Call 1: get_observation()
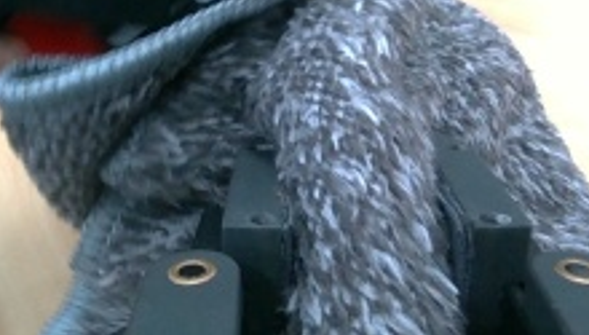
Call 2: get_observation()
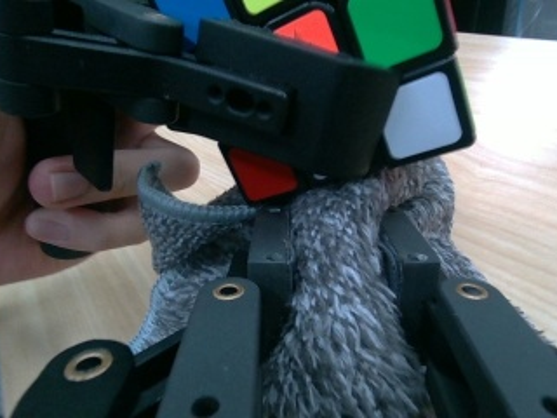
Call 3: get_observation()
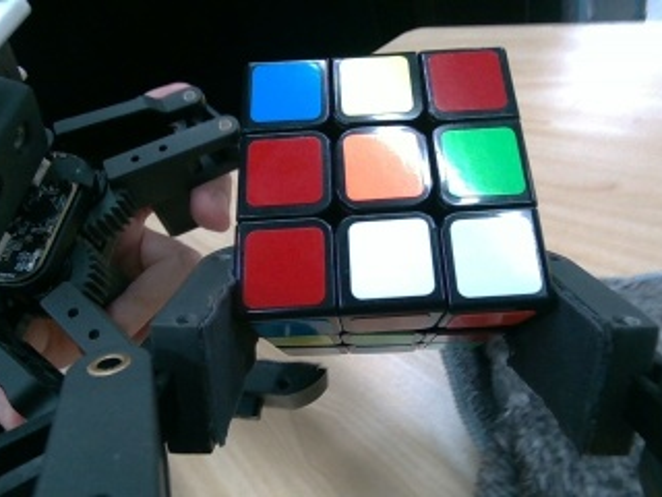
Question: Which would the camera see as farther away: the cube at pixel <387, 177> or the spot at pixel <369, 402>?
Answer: spot at pixel <369, 402>

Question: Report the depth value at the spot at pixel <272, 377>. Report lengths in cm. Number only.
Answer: 13.5

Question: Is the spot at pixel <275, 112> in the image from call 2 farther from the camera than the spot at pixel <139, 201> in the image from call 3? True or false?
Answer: false

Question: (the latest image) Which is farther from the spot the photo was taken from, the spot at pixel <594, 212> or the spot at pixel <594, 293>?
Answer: spot at pixel <594, 212>

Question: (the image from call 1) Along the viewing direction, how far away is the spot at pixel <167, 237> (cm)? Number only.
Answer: 9.6

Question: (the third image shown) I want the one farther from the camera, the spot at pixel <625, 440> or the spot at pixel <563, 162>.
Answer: spot at pixel <563, 162>

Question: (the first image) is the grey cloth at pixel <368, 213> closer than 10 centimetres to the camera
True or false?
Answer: true

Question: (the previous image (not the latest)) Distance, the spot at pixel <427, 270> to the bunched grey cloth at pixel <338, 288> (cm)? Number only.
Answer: 1.8

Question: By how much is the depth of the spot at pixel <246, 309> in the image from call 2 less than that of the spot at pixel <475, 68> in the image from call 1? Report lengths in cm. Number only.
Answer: 4.2

